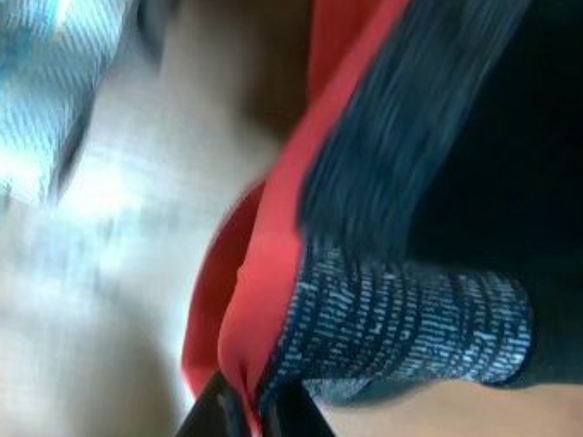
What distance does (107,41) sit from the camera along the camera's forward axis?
0.16 metres

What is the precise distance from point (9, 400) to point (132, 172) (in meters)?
0.13

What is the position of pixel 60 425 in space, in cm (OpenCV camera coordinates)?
(-11.2, 10.1, 26.5)

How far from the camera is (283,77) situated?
8.77 inches

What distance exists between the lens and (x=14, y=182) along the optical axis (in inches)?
5.69

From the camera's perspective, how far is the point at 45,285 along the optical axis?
0.779 ft

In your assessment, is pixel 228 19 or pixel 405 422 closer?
pixel 228 19

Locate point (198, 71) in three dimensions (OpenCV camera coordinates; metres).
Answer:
(-0.037, -0.058, 0.216)

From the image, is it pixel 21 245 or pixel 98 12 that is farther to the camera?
pixel 21 245

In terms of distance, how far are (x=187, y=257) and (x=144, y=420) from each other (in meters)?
0.09

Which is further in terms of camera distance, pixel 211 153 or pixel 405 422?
pixel 405 422

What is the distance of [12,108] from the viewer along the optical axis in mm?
139

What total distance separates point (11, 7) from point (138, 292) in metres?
0.14

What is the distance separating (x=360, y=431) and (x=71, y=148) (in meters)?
0.22

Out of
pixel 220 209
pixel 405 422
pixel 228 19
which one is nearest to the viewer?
pixel 228 19

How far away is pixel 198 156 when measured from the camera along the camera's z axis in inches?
8.99

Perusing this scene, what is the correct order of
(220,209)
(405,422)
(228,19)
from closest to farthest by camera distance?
(228,19)
(220,209)
(405,422)

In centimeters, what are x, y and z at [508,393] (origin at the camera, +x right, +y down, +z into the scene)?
(11.4, 9.2, 30.6)

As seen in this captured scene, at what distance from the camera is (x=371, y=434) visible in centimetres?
30.0

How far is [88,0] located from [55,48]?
0.057 ft

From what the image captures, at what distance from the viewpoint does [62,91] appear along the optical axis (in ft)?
0.48

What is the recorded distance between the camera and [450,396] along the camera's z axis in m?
0.30

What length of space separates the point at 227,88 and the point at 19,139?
98 mm
